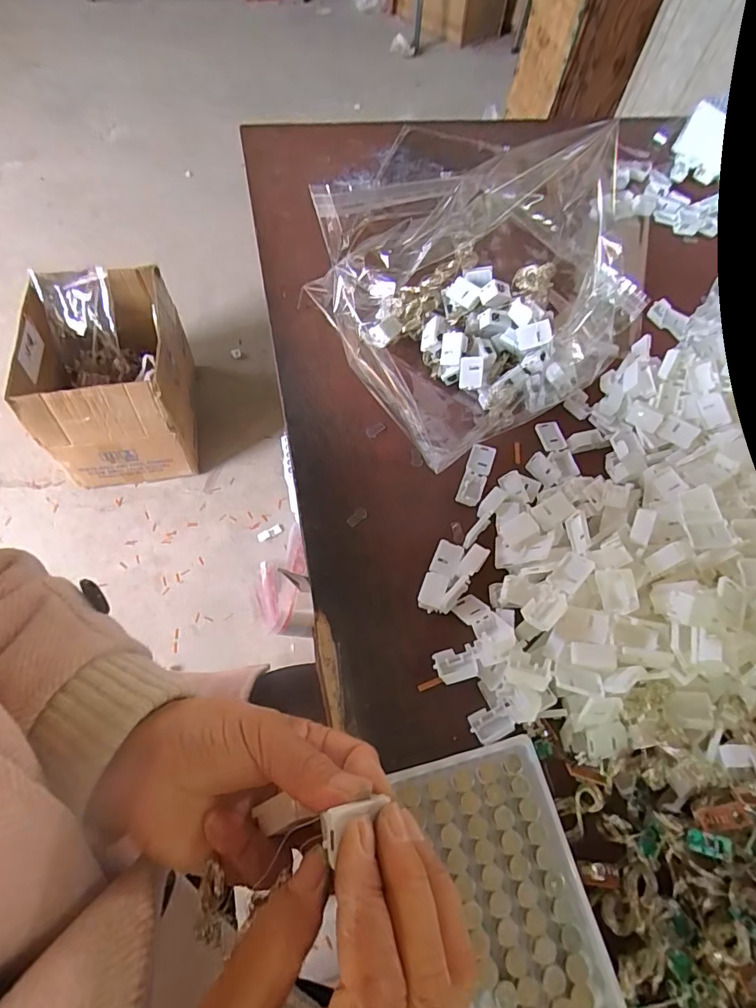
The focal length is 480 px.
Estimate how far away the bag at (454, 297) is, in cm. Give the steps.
Endpoints: (439, 133), (439, 473)
Physical size ≈ 27.3 cm
Apparent size = 473 - 133 = 340 px
Distance = focal length * physical size / apparent size = 480 * 27.3 / 340 = 38.5 cm
